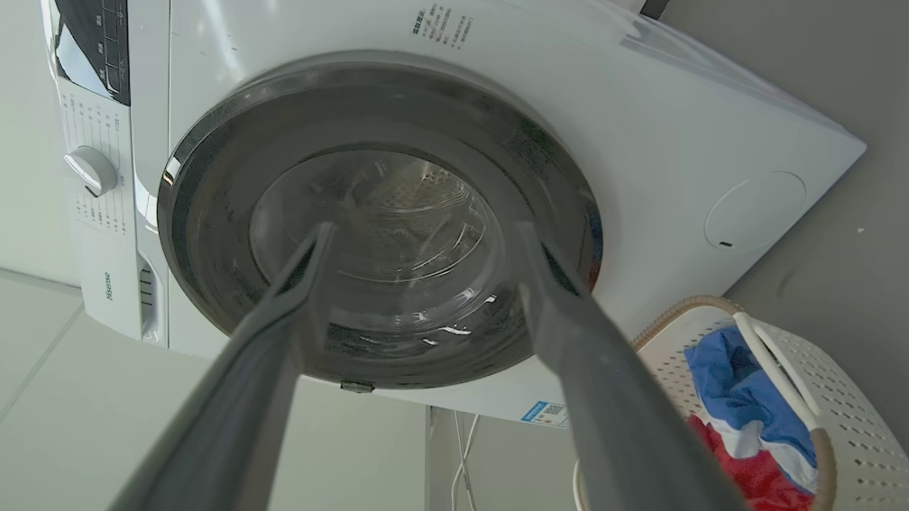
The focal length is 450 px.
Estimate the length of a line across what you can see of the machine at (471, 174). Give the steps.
Actual span ≈ 81.5 cm
Opposite edges: (52, 82), (773, 241)
Apparent span = √((773 - 52)² + (241 - 82)²) = 738 px
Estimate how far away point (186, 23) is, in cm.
38.6
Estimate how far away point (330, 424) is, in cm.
139.5
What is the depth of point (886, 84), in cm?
47.1
